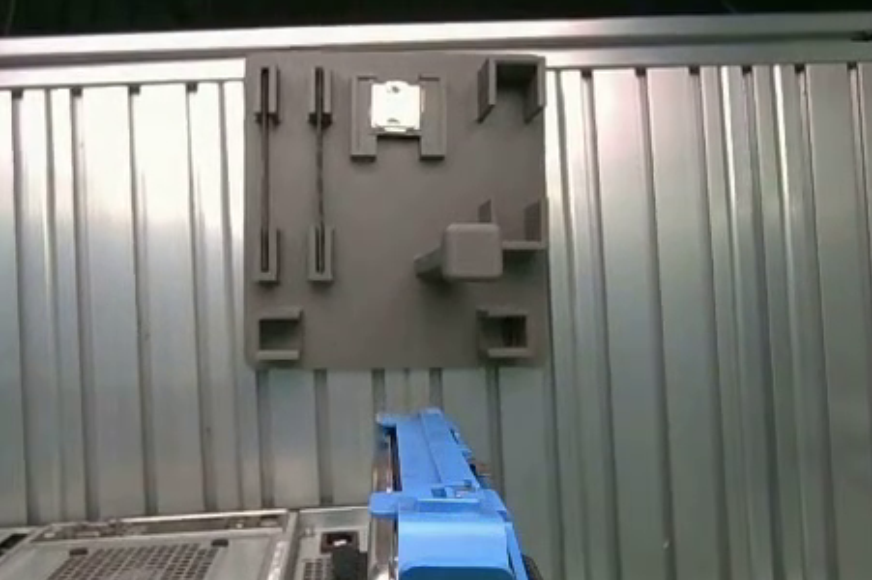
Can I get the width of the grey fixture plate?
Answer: 0.201 meters
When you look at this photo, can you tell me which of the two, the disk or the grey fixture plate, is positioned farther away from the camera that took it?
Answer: the grey fixture plate
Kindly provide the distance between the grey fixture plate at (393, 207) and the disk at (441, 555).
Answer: 0.419 meters
